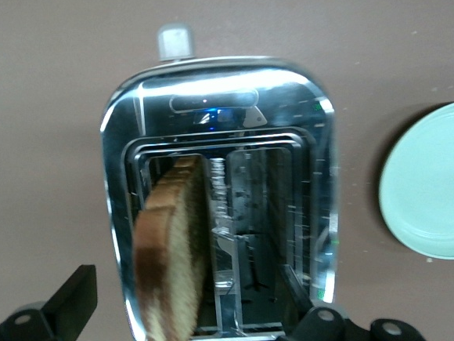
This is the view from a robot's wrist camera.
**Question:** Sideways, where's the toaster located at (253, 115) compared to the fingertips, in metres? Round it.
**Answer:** 0.04 m right

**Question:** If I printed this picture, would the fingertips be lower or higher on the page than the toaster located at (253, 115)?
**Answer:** Lower

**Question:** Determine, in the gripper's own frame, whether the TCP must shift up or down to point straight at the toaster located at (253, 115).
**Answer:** Up

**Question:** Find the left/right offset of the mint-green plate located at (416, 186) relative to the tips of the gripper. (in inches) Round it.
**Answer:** 11 in right

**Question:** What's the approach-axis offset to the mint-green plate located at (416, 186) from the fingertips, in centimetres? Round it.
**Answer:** About 21 cm

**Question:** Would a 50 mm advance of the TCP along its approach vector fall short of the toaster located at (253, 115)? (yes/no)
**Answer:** No

